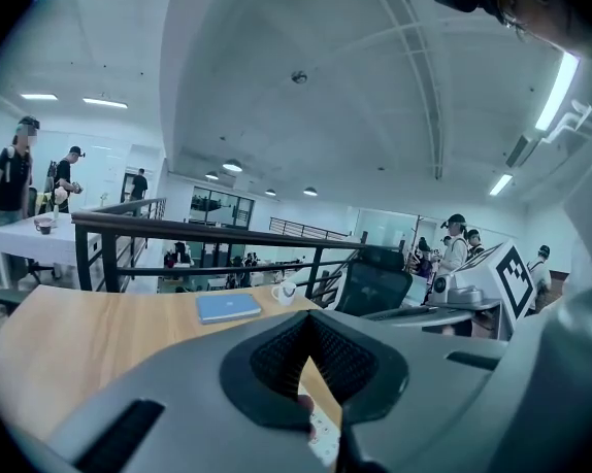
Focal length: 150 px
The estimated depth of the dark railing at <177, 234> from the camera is 0.62 meters.
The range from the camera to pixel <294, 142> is 3.81 meters.
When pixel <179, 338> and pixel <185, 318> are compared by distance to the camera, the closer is pixel <179, 338>.
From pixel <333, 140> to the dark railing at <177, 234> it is 4.01 meters.
